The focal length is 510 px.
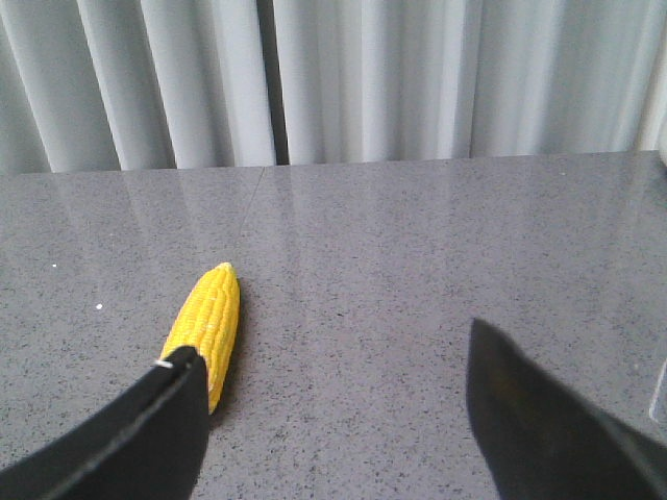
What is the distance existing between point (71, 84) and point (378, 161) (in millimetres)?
460

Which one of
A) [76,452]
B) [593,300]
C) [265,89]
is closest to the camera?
[76,452]

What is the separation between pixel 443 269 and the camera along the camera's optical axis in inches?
20.54

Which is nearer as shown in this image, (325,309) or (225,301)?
(225,301)

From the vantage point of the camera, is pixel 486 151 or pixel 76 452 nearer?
pixel 76 452

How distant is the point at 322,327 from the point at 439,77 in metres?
0.43

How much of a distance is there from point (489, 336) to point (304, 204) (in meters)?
0.56

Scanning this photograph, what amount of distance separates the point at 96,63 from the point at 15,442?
52.7 centimetres

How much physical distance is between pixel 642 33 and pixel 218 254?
2.063 ft

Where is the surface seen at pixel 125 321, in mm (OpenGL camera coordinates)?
(-187, -76, -472)

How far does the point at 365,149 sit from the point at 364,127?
34 millimetres

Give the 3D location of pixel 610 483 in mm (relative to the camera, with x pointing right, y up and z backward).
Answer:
(34, -30, -62)

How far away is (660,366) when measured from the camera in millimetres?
397

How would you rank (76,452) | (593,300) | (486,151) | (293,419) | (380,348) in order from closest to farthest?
(76,452), (293,419), (380,348), (593,300), (486,151)

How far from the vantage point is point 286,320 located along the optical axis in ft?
1.52

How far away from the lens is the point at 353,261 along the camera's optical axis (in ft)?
1.78

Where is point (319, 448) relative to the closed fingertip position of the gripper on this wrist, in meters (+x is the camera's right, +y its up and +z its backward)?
(-0.010, -0.110, -0.230)

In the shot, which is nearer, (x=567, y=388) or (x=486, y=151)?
(x=567, y=388)

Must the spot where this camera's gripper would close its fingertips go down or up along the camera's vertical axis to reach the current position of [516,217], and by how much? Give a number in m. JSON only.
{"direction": "up", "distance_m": 0.056}

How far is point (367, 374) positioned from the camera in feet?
1.32

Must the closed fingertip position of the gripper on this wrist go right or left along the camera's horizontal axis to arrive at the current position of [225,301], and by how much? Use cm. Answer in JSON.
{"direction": "left", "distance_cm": 9.0}

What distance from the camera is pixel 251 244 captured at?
1.916 feet

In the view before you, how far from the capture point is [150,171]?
0.79 metres

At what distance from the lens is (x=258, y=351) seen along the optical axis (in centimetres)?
43.1

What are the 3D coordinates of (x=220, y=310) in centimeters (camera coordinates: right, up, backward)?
(-8.8, -5.8, -41.1)

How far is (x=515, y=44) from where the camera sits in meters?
0.71

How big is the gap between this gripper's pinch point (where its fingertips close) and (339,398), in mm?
280
